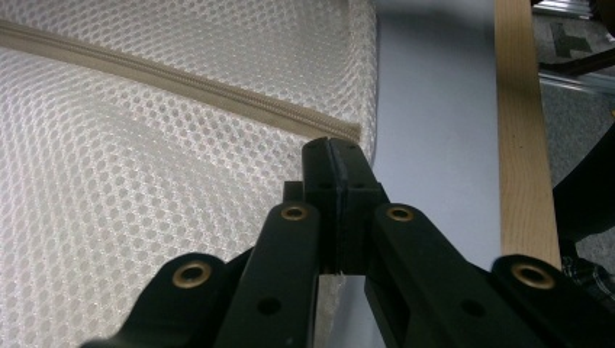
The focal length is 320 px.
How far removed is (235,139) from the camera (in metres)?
0.11

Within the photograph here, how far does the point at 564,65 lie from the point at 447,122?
1223 mm

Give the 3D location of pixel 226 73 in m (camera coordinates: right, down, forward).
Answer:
(-0.033, -0.041, 0.127)

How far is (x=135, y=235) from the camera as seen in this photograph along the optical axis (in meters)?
0.10

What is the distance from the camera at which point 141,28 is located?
137 mm

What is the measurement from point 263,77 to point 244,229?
6.7 centimetres

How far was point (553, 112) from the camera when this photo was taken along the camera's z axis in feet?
3.08

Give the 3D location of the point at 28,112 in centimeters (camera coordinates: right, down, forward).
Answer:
(-10.1, -2.2, 11.3)

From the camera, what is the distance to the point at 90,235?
94 millimetres

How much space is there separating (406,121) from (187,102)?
8.5 centimetres

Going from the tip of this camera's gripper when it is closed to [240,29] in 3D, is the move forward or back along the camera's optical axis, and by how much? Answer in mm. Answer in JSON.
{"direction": "forward", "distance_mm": 31}

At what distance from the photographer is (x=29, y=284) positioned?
0.09 meters

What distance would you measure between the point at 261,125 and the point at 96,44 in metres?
0.08

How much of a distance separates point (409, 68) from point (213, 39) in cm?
8.8

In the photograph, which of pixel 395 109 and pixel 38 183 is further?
pixel 395 109

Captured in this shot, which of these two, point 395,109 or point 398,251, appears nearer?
point 398,251

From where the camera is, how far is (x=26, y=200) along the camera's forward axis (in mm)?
99

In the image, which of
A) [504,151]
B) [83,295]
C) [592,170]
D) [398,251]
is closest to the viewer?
[398,251]

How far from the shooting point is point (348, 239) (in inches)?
3.15

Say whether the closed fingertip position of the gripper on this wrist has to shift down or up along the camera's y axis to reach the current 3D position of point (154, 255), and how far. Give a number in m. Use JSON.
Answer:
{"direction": "down", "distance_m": 0.021}

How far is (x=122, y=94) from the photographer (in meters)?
0.12

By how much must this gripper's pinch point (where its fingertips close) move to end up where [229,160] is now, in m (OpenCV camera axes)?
(-0.037, -0.007, -0.004)

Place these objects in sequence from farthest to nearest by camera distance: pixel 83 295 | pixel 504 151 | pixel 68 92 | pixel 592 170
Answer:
pixel 592 170
pixel 504 151
pixel 68 92
pixel 83 295

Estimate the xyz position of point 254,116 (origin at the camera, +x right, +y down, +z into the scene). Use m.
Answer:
(-0.019, -0.021, 0.115)

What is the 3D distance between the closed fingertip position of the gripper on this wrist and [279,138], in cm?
2.5

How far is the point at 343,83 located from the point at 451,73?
0.05m
